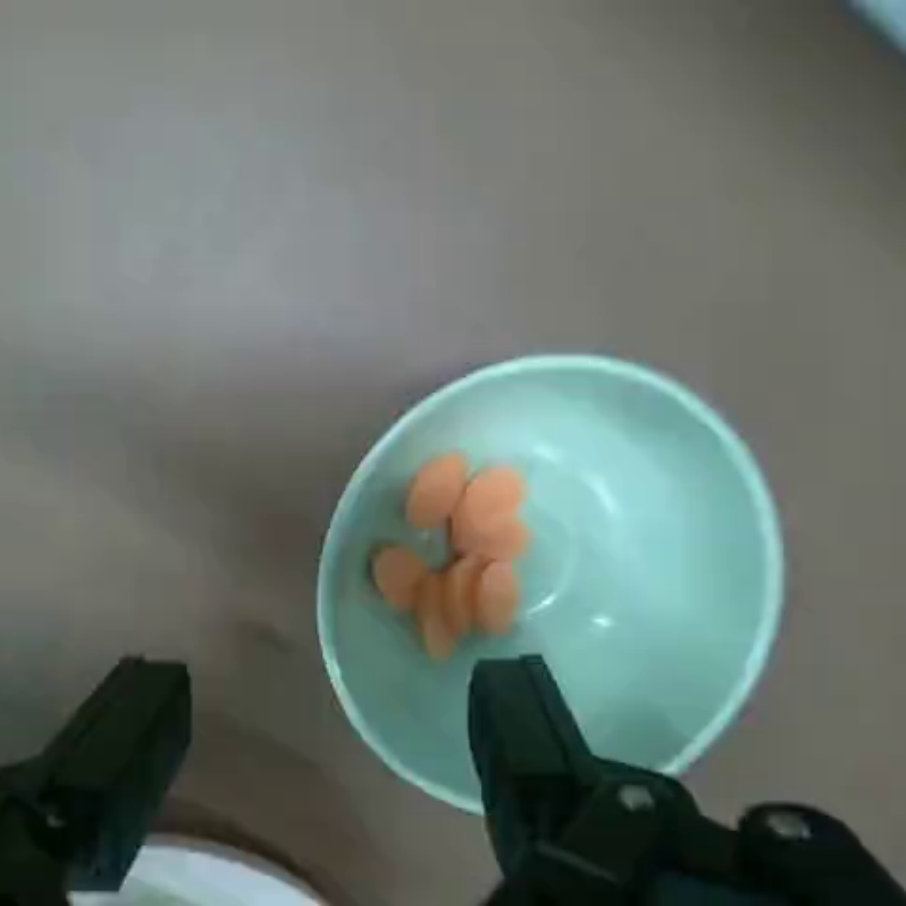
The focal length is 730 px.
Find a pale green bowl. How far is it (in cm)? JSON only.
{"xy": [557, 565], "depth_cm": 23.2}
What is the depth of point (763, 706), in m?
0.256
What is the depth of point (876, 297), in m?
0.244
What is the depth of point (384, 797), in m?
0.244
